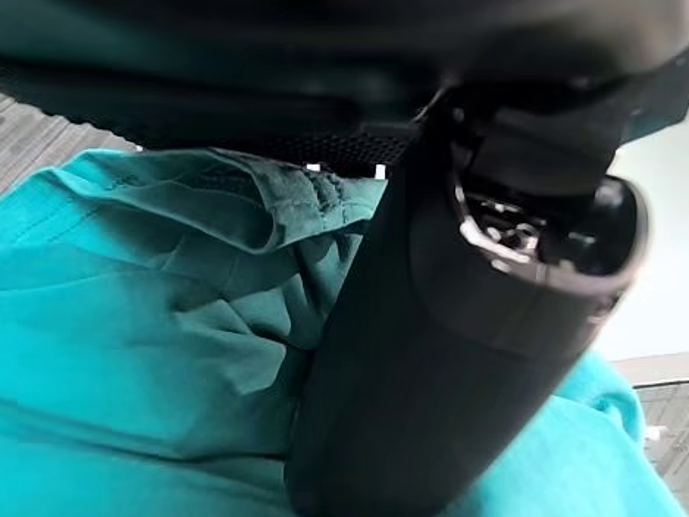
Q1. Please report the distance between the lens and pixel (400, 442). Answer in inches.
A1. I'd estimate 3.0 inches.

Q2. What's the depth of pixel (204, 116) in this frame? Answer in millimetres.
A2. Looks like 68 millimetres.

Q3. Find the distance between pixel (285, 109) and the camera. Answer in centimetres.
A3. It's about 6.4 centimetres away.

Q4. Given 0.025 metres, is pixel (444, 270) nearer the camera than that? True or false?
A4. false

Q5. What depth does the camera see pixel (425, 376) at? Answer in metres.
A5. 0.069 metres.

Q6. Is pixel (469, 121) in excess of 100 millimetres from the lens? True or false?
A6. false

